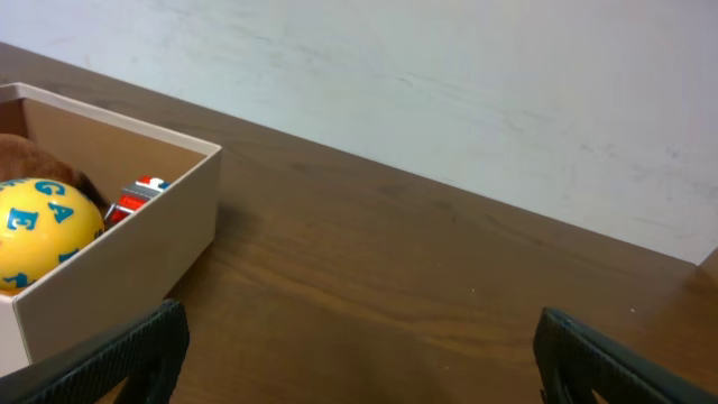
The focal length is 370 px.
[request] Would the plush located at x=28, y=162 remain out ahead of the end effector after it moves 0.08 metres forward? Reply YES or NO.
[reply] YES
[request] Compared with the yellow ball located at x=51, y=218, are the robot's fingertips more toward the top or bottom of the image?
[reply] Bottom
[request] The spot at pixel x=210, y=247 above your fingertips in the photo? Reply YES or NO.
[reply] YES
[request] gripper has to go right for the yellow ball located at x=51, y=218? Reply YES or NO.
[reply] NO
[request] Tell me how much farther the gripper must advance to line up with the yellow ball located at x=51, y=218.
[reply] 10 centimetres
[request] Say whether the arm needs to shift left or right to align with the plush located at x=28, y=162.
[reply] Left
